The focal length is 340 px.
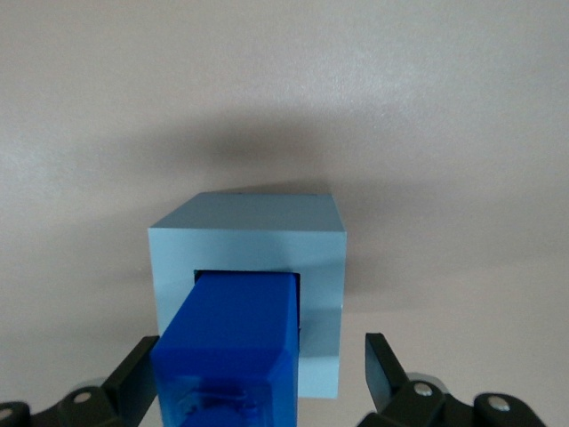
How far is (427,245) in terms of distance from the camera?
237mm

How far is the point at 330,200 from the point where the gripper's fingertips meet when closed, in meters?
0.093

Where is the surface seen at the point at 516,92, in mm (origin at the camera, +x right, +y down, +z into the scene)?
(142, -75, 210)

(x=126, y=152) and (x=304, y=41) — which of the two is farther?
(x=126, y=152)

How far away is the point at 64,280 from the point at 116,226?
0.205 ft

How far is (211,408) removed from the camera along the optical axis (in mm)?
104

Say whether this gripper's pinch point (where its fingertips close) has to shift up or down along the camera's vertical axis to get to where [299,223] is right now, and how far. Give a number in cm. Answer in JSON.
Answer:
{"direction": "up", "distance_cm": 4.9}

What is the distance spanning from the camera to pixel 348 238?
0.238 meters

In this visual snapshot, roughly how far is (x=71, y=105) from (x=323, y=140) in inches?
6.54

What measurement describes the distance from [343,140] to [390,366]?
0.148 metres

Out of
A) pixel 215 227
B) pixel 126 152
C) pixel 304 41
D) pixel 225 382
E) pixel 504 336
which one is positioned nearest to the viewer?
pixel 225 382

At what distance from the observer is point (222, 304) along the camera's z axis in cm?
13.5

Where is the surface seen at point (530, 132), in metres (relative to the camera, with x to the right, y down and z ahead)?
(0.154, -0.052, 0.216)

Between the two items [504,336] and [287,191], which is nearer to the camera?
[287,191]

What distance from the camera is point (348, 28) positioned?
0.671ft

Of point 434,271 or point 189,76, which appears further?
point 434,271

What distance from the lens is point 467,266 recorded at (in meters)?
0.240

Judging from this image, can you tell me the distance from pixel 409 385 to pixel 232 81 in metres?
0.191

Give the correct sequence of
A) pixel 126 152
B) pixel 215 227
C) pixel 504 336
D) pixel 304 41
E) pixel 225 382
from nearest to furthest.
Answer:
pixel 225 382 → pixel 215 227 → pixel 304 41 → pixel 126 152 → pixel 504 336

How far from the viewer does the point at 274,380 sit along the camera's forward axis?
10.3cm

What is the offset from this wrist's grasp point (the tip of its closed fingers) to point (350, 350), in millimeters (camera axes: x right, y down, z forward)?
(57, 51, 105)

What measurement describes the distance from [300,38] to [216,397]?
0.195m

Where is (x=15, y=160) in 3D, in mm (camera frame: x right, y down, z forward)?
(-187, -37, 233)

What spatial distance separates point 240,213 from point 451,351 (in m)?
0.196

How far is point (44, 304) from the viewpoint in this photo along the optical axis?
10.24 inches

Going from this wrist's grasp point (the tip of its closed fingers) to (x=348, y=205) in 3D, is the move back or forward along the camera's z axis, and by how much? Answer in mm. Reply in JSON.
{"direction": "forward", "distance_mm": 77}

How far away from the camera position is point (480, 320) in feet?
0.819
